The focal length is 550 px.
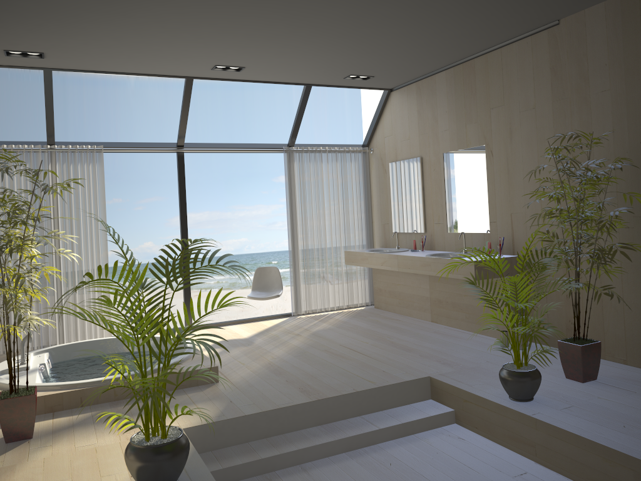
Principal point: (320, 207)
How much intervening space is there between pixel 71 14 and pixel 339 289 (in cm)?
447

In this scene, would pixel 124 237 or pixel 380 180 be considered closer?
pixel 380 180

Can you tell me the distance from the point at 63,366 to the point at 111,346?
51 cm

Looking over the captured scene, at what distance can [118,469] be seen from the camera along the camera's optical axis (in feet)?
9.31

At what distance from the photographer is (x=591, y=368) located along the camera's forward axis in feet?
12.5

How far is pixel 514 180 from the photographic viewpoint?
5.11 m

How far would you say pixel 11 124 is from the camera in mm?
14399

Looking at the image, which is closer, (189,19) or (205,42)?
(189,19)

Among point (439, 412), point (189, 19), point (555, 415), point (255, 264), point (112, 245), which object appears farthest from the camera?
point (255, 264)

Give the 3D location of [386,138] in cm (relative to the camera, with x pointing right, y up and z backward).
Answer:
(84, 87, -702)

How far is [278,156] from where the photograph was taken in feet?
56.4

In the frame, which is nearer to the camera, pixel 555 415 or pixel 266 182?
pixel 555 415

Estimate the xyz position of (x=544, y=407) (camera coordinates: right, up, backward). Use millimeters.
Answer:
(1373, -1224, -3390)

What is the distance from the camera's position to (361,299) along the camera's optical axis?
7197 millimetres

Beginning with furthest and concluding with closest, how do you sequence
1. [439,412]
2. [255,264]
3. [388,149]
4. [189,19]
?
[255,264] → [388,149] → [189,19] → [439,412]

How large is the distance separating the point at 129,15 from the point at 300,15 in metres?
1.24

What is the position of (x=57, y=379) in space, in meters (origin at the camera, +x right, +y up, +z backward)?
(-2.14, -1.40, -4.50)

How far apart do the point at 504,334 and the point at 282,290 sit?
318 centimetres

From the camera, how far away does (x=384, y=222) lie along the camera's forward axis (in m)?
7.15

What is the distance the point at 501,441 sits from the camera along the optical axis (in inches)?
137

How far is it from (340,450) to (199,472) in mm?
1063

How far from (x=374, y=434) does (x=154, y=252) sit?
13.6 metres

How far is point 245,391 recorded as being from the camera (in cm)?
402
